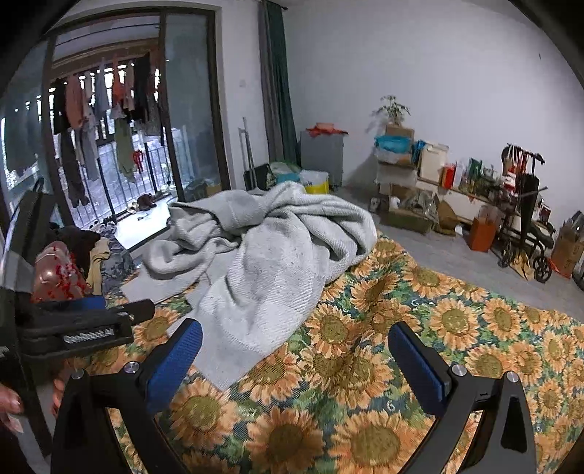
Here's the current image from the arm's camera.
Question: Nearer to camera: the sunflower cloth located at (x=380, y=317), or the grey garment located at (x=263, y=255)?
A. the sunflower cloth
B. the grey garment
Answer: A

Question: I'd like the distance from the camera to point (x=150, y=204).
A. 5.41 meters
B. 2.52 meters
Answer: B

Question: The grey garment located at (x=263, y=255) to the sunflower cloth located at (x=380, y=317), how far?
A. 0.24 meters
B. 0.17 meters
C. 0.08 meters
D. 0.12 meters
Answer: B

Question: Which is more close to camera, point (x=167, y=112) or point (x=285, y=171)?
A. point (x=285, y=171)
B. point (x=167, y=112)
Answer: B

Question: Is it point (x=166, y=185) or point (x=282, y=403) that's farther from the camera?
A. point (x=166, y=185)
B. point (x=282, y=403)
Answer: A

Question: I'd like to know the distance between point (x=166, y=185) and point (x=167, y=112).
A. 1.60 meters
B. 0.95 meters
Answer: A

